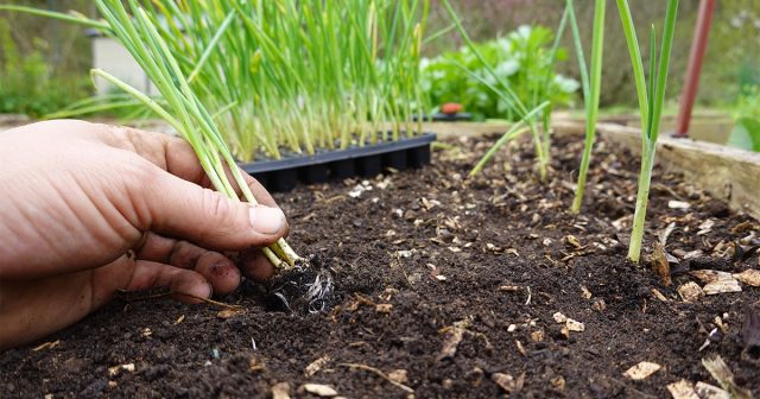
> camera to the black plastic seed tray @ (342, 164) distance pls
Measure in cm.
The depth is 132.0 centimeters.
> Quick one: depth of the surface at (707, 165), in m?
1.190 meters.
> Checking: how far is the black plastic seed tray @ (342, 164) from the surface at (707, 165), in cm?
They're about 48.0 centimeters apart.
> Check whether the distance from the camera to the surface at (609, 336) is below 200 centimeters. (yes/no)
Yes.
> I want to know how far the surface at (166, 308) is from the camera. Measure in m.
I'd say 0.887 meters.
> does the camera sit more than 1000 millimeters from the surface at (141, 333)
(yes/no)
No.
